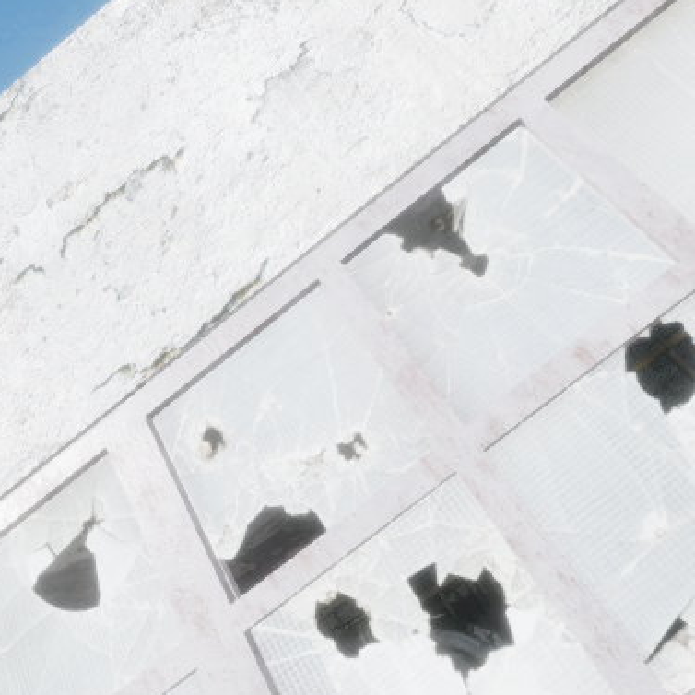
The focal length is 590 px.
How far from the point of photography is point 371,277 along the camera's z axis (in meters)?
7.20

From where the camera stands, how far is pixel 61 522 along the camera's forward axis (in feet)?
25.6

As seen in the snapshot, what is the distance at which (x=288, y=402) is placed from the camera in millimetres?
8686

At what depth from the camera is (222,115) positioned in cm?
352

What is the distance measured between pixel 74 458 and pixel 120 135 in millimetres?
2026

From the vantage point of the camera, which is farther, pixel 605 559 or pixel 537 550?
pixel 605 559

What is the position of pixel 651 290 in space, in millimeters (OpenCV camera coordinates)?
(1275, -245, 2410)

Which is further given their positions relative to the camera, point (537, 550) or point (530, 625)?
point (530, 625)

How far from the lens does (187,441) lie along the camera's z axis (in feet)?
26.0

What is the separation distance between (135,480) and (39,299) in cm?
136

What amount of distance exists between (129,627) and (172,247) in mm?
12173

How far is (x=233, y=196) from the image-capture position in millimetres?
3309

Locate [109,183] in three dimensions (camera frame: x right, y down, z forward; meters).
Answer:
(-1.48, -1.03, 3.69)

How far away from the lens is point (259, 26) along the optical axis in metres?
3.63

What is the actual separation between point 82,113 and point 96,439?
88.8 inches

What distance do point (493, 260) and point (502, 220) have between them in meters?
0.94

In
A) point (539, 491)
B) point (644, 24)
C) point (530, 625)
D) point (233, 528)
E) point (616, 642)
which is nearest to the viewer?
point (616, 642)

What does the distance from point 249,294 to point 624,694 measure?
2320 millimetres

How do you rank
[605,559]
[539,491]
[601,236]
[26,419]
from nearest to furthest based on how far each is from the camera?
[26,419]
[601,236]
[605,559]
[539,491]

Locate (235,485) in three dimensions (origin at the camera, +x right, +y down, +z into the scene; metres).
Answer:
(-1.86, 2.27, 10.05)

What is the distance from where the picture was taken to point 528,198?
6.96 m

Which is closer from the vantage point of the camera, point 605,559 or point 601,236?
point 601,236

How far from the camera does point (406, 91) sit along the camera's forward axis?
3.09m
